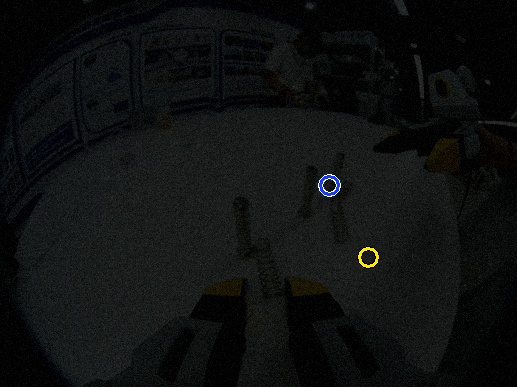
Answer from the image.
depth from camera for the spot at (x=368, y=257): 13.7 cm
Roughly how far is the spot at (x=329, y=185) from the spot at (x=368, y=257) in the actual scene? 13.2 cm
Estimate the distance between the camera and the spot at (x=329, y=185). 24.5 cm
